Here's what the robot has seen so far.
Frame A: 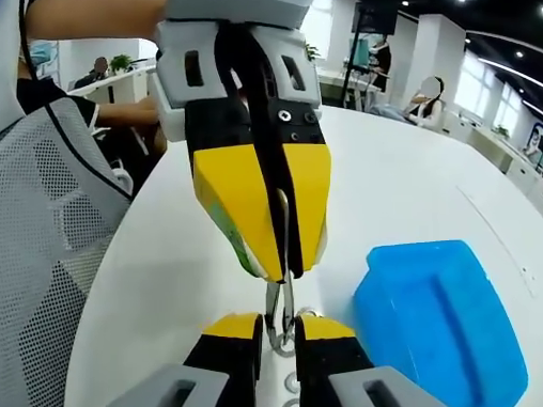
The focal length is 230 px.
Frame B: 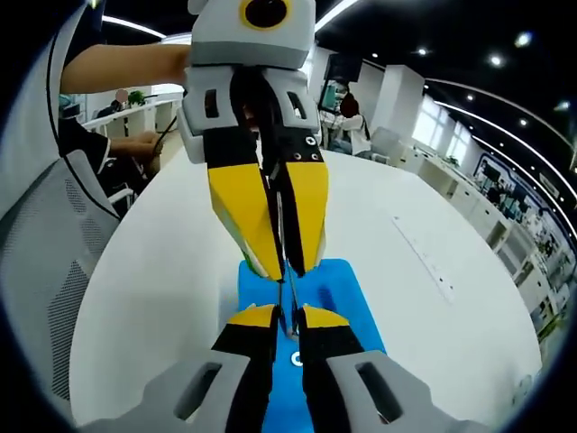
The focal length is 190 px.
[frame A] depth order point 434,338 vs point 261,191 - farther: point 434,338
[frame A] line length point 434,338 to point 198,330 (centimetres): 19.4
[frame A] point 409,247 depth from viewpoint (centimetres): 14.8
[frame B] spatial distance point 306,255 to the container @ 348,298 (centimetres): 14.7
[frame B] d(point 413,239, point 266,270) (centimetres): 42.5
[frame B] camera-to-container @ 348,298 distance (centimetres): 19.0
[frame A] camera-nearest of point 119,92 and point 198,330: point 198,330
